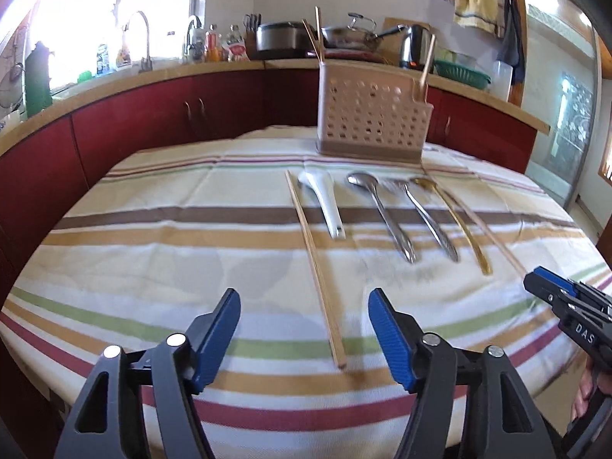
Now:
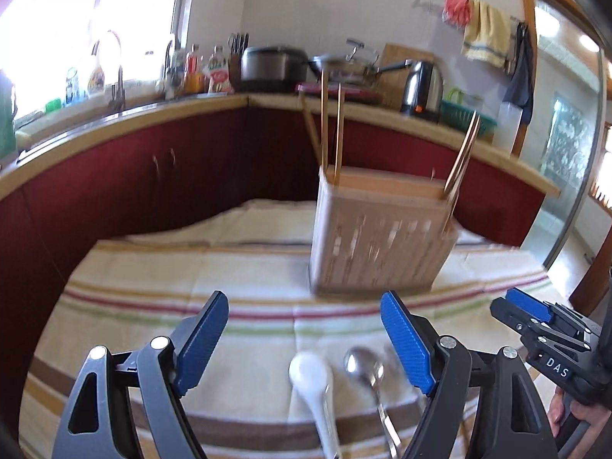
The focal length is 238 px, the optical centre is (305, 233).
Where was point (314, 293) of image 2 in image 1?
[321, 151]
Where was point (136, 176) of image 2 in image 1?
[170, 116]
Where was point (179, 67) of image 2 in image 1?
[199, 43]
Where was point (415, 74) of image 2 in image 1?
[408, 35]
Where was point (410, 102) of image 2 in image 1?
[405, 59]
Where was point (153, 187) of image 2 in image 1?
[183, 128]
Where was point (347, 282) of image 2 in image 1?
[345, 138]
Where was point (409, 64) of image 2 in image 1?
[402, 27]
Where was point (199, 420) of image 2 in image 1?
[214, 209]
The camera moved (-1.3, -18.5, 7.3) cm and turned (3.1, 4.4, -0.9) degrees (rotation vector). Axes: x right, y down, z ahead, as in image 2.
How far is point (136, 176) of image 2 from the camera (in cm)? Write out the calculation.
Same point in image 1: (170, 116)
Lens distortion: too large to triangulate
Depth ≈ 48.7 cm
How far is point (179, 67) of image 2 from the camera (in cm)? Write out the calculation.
Same point in image 1: (199, 43)
Lens distortion: too large to triangulate
Depth ≈ 81.8 cm
